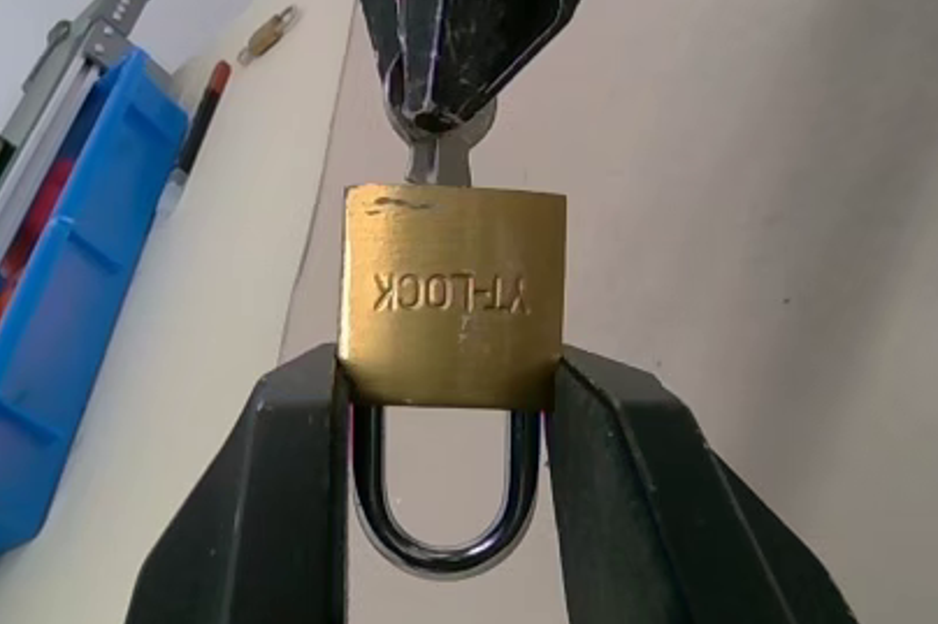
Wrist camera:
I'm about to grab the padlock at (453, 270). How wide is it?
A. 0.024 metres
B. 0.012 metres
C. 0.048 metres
A.
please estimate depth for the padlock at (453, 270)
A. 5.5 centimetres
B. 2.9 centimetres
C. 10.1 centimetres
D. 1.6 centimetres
C.
